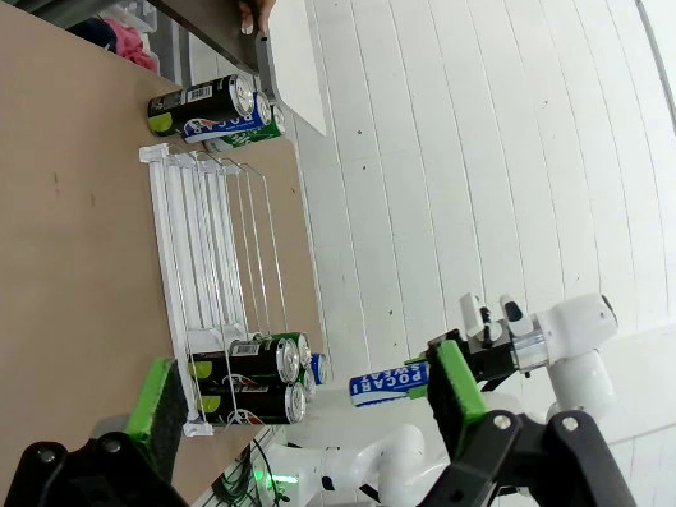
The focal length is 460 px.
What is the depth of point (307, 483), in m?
1.00
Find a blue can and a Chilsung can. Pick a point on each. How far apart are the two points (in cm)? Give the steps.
Blue can: at (199, 130), depth ≈ 62.7 cm
Chilsung can: at (260, 363), depth ≈ 53.4 cm
Gap across the image ≈ 31.1 cm
Depth gap = 62.7 - 53.4 = 9.3 cm
Distance = √(gap across the image² + depth gap²) = √(31.1² + 9.3²) = 32.5 cm
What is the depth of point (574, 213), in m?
1.91
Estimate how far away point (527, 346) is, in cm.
61.8
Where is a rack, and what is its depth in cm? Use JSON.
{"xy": [211, 236], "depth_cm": 69.9}
